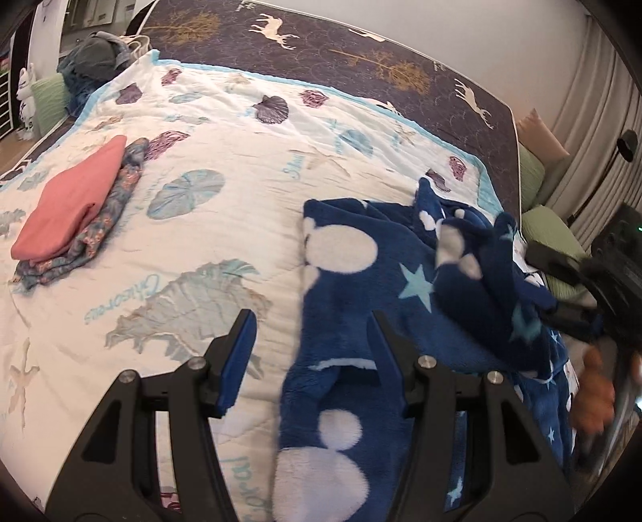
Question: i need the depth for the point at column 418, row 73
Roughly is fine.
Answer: 80 cm

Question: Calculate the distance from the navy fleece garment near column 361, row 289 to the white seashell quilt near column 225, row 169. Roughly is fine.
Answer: 25 cm

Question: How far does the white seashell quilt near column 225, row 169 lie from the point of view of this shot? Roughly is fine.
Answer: 32 cm

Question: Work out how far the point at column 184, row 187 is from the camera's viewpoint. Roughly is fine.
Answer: 29 cm

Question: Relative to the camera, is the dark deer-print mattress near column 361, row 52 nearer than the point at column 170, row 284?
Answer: no

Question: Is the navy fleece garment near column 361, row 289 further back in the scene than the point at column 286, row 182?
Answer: no

